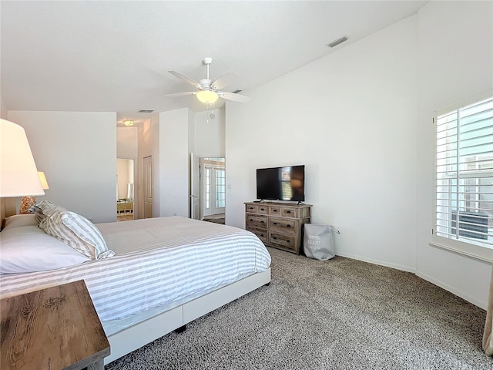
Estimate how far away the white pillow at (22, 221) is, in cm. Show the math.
Edge pixels: (4, 223), (36, 219)
Real span ≈ 30.9 cm
Span in the image = √((36 - 4)² + (223 - 219)²) = 32 px
Focal length ≈ 240 px
Depth = focal length × real span / span in the image = 240 × 30.9 / 32 = 231.8 cm
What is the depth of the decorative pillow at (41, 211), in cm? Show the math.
Edge pixels: (37, 222), (61, 207)
Real span ≈ 25.8 cm
Span in the image = √((61 - 37)² + (222 - 207)²) = 28 px
Depth = focal length × real span / span in the image = 240 × 25.8 / 28 = 221.1 cm
